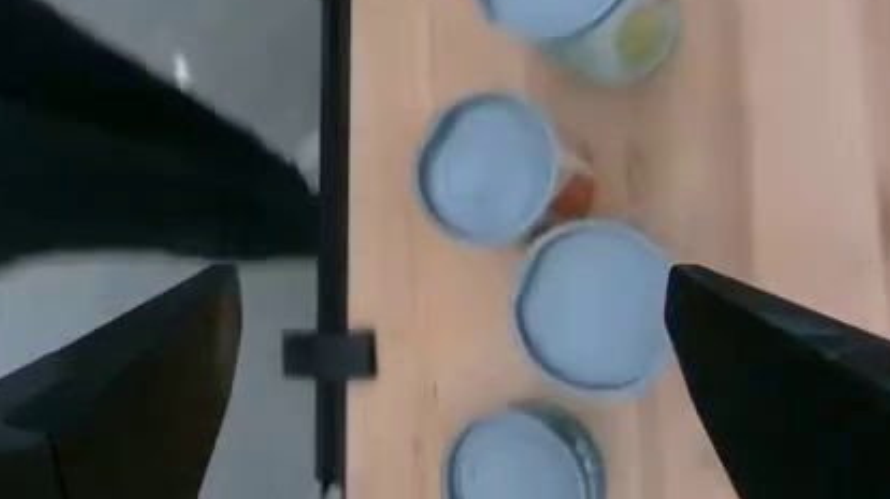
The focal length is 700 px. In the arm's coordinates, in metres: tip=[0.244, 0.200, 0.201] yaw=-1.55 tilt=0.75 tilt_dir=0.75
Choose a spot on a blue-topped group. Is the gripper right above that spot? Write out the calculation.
Blue-topped group: at (596, 306)
Spot straight below the gripper: (689, 293)
Offset right in the image ~ -0.022 m
Offset up in the image ~ -0.005 m
Image right, in the arm's axes = (cos(yaw), sin(yaw)) = (cos(-1.55), sin(-1.55)) = (0.021, -1.000)
Image up, in the arm's axes = (-sin(yaw), cos(yaw)) = (1.000, 0.021)
Move = offset right * image right + offset up * image up = -0.022 * (0.021, -1.000) + (-0.005) * (1.000, 0.021) = (-0.005, 0.022) m
New position = tip + move = (0.244, 0.200) + (-0.005, 0.022) = (0.239, 0.222) m
Distance to move = sqrt((-0.005)**2 + 0.022**2) = 0.023 m
Lined up (within 0.02 m)? 0.023 >= 0.02, so no
